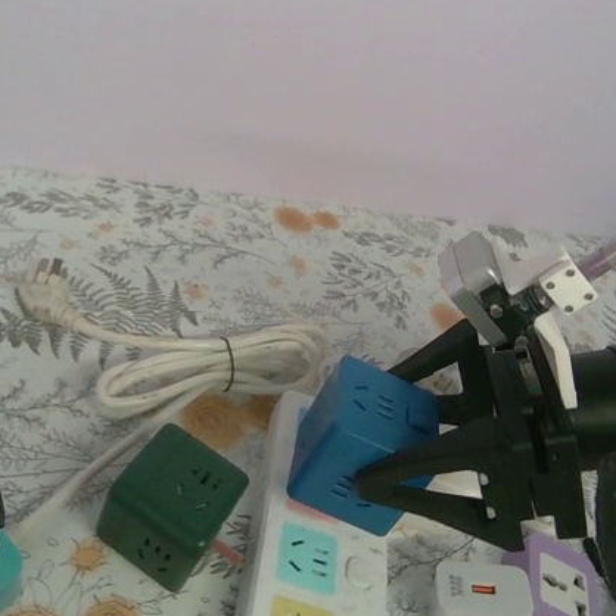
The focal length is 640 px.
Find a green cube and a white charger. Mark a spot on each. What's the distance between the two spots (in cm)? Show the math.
Green cube: pixel (171, 498), depth ≈ 32.1 cm
White charger: pixel (479, 587), depth ≈ 35.0 cm
Difference across the image ≈ 17.5 cm
Depth difference = 35.0 - 32.1 = 2.9 cm
Straight-line distance = √(difference across the image² + depth difference²) = √(17.5² + 2.9²) = 17.7 cm
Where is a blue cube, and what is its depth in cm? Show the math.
Location: (372, 416)
Edges: (330, 515), (392, 375)
Apparent size = √((392 - 330)² + (515 - 375)²) = 153 px
Actual size ≈ 8.0 cm
Depth = focal length × actual size / apparent size = 640 × 8.0 / 153 = 33.5 cm
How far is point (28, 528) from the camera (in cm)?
32.7
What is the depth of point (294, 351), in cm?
46.3
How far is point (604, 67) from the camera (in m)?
0.66
